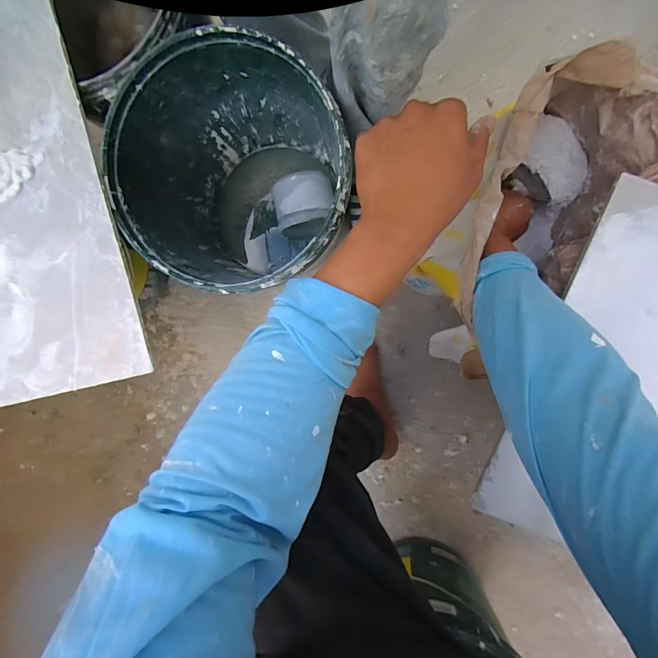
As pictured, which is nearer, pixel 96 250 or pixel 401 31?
pixel 401 31

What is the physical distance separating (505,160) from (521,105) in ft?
0.171

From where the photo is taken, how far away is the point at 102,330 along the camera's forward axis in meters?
0.457

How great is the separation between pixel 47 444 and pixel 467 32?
4.235ft

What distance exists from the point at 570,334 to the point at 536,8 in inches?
29.87

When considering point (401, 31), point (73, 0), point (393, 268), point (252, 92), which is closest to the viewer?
point (393, 268)

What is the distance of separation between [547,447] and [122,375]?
1.549 feet

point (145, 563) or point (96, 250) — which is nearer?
point (145, 563)

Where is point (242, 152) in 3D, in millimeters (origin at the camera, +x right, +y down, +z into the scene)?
(-171, -348, 709)

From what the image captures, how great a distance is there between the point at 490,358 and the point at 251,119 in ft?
1.835

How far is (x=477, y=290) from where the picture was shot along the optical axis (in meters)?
0.419

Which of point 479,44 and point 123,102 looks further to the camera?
point 479,44

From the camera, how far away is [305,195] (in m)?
0.640

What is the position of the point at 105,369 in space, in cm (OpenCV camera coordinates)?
(-29.0, 5.3, 46.7)

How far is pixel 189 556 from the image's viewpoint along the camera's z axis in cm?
19.3

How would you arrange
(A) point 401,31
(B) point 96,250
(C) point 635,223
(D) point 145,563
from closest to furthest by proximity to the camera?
(D) point 145,563 → (A) point 401,31 → (C) point 635,223 → (B) point 96,250

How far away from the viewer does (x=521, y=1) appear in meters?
0.702

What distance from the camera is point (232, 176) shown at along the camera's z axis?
2.477ft

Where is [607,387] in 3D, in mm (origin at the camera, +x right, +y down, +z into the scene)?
(206, 43, 266)

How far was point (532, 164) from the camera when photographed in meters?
0.559

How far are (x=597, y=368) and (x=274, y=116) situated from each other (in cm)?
59.6

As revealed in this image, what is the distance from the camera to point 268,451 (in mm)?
231

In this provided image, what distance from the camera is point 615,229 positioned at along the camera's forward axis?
393mm
